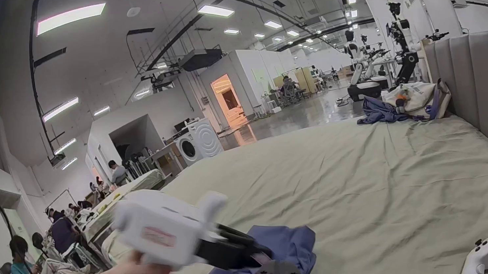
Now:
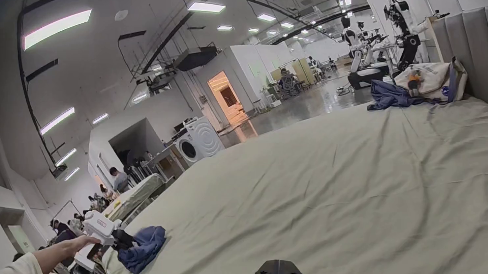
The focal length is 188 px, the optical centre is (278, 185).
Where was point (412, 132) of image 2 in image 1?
[390, 145]
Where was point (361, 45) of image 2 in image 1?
[363, 58]
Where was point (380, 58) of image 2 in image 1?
[381, 71]
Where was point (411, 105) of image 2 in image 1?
[396, 121]
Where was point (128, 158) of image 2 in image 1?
[126, 153]
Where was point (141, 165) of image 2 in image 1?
[140, 161]
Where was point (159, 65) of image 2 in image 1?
[165, 63]
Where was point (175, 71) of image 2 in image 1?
[180, 71]
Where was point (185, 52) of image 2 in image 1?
[191, 53]
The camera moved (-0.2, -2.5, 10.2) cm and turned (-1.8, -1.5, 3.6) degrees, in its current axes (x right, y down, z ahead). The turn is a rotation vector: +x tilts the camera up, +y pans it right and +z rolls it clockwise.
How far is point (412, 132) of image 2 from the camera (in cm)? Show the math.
Same point in image 1: (390, 145)
Lens distortion: too large to triangulate
Depth ≈ 43.9 cm
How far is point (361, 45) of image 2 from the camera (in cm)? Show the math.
Same point in image 1: (363, 58)
Lens distortion: too large to triangulate
Depth ≈ 273.6 cm
